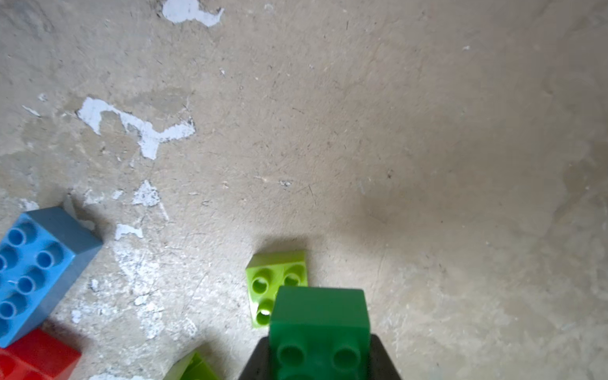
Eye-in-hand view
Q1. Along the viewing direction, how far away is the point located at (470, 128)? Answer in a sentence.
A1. The z-distance from the camera to the point located at (470, 128) is 15.0 centimeters.

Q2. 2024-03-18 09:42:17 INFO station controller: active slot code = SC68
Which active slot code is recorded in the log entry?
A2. SC68

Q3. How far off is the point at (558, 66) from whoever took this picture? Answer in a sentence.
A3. The estimated depth of the point at (558, 66) from the camera is 14.7 centimeters.

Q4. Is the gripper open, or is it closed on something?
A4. Closed on a dark green brick

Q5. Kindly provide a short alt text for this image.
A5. Colourful toy bricks lie scattered on a scuffed floor-like surface beneath a gripper.

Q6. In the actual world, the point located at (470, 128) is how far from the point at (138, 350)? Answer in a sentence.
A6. Going straight from the point located at (470, 128) to the point at (138, 350) covers 23.2 centimeters.

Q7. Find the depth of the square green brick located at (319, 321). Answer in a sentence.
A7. The camera sees the square green brick located at (319, 321) at a depth of 8.2 centimeters.

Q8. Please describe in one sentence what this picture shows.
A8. The picture shows several coloured toy bricks on a worn, grey-brown surface with pale patches, with a dark green brick at the bottom centre.

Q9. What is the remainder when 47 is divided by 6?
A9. The remainder is 5, since 6 multiplied by 7 is 42.

